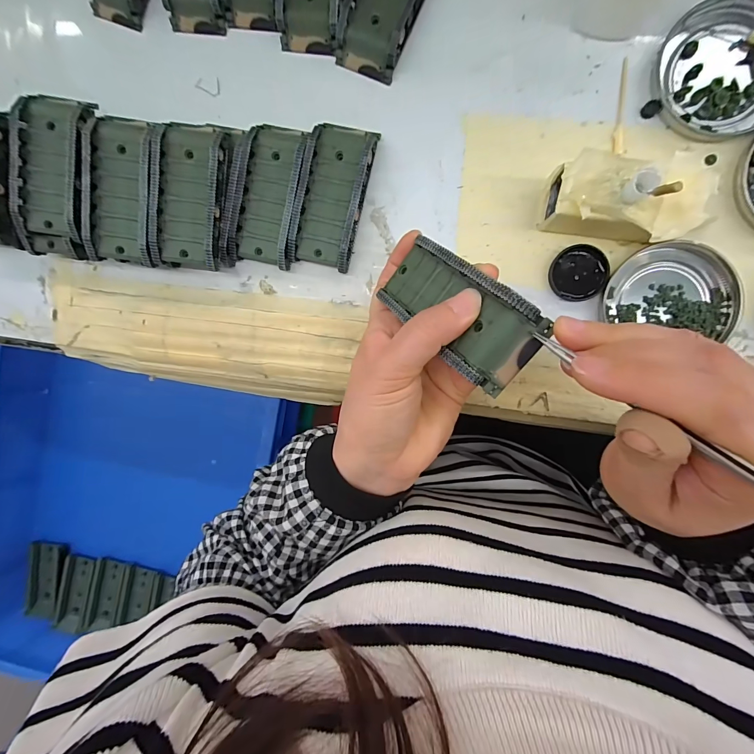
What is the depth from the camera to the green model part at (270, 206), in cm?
25.6
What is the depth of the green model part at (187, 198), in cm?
25.5
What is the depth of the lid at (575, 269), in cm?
23.8
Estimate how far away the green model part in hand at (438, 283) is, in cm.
18.6
